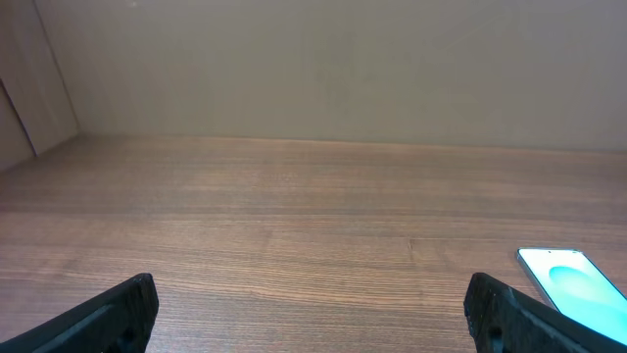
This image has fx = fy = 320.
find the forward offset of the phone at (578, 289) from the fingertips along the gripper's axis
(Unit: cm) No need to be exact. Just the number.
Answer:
15
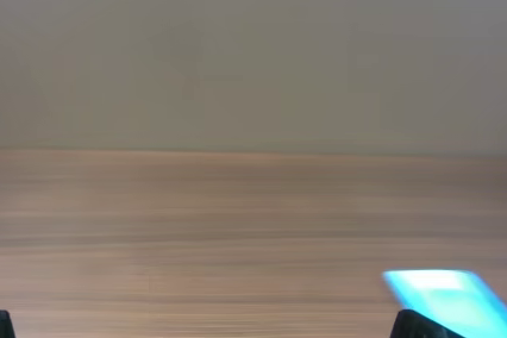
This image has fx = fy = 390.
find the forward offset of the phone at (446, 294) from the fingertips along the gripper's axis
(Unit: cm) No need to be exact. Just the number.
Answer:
20
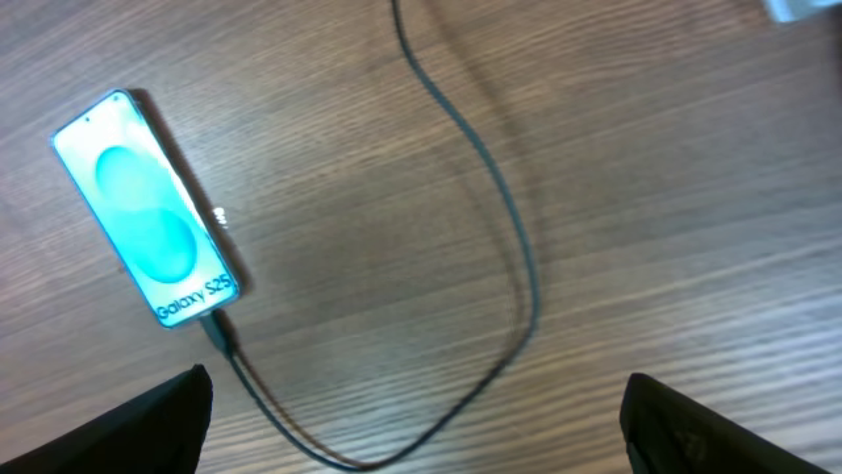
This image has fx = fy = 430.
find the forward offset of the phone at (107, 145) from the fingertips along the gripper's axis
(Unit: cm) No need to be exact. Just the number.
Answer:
19
